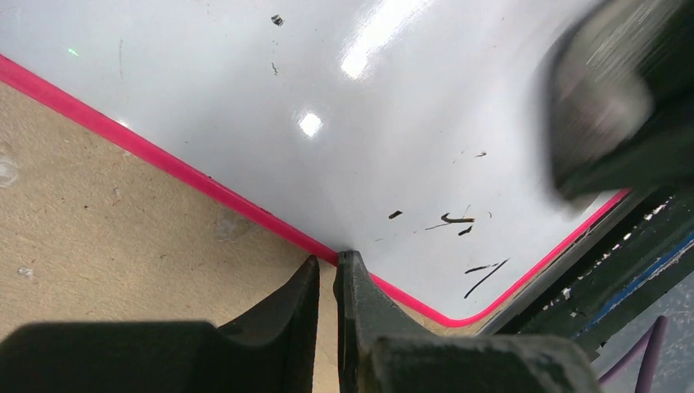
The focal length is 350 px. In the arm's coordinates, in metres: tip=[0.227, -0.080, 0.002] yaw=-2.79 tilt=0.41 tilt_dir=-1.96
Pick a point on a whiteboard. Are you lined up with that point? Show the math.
Whiteboard: at (350, 110)
Going straight down, the gripper lands at: (333, 255)
Error right in the image: about 0.007 m
Error up in the image: about 0.062 m
Image right, in the arm's axes = (cos(yaw), sin(yaw)) = (cos(-2.79), sin(-2.79)) = (-0.939, -0.344)
Image up, in the arm's axes = (-sin(yaw), cos(yaw)) = (0.344, -0.939)
Move = error right * image right + error up * image up = 0.007 * (-0.939, -0.344) + 0.062 * (0.344, -0.939) = (0.015, -0.061) m
Goal = tip + move = (0.227, -0.080) + (0.015, -0.061) = (0.242, -0.141) m
Distance to move = sqrt(0.015^2 + (-0.061)^2) = 0.063 m
Lined up (within 0.02 m)? 0.063 >= 0.02, so no
